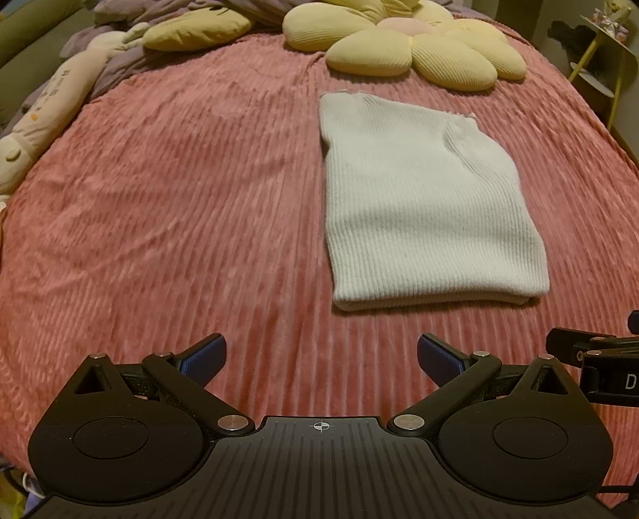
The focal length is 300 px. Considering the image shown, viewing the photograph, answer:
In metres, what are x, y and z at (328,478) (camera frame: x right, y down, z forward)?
(0.002, 0.040, 0.045)

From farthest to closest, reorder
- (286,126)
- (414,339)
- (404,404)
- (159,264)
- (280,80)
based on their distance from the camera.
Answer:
1. (280,80)
2. (286,126)
3. (159,264)
4. (414,339)
5. (404,404)

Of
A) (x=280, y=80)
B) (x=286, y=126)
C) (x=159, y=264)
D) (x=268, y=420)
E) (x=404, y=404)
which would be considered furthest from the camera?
(x=280, y=80)

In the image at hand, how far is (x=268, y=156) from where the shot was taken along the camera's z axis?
14.06 inches

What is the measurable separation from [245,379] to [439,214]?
0.22 metres

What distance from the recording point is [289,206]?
310 mm

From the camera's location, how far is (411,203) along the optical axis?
0.819 feet

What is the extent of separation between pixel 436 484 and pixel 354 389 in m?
0.19

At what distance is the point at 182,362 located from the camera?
0.10 m

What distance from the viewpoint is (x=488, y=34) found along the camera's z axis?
1.426ft

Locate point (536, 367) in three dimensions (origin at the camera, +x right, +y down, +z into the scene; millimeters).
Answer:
(71, 34, 75)

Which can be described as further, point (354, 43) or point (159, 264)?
point (354, 43)

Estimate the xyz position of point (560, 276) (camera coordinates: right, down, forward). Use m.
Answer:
(0.261, 0.013, 0.248)

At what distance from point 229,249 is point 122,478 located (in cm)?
26.6

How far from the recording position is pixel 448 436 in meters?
0.05

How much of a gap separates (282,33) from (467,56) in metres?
0.45

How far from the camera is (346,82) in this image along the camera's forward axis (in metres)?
0.43

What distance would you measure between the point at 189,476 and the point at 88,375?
0.06m

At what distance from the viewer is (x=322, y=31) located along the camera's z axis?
1.516 ft

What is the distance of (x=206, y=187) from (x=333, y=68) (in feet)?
1.01

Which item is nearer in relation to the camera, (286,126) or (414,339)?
(414,339)

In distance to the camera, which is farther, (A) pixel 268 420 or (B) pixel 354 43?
(B) pixel 354 43

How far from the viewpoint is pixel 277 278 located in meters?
0.27
